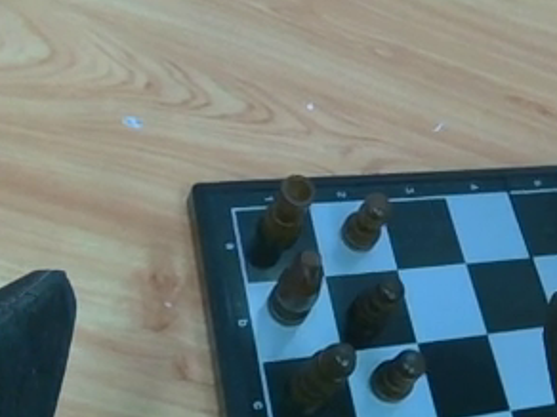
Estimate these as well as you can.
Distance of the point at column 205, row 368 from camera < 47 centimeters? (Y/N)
Y

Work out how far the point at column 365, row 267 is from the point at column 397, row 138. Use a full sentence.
The segment joining the point at column 365, row 267 and the point at column 397, row 138 has a length of 8.3 centimeters.

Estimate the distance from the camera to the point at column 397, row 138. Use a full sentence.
The image puts the point at column 397, row 138 at a depth of 38.9 centimeters.

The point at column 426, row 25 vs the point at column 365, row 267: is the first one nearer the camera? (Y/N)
N

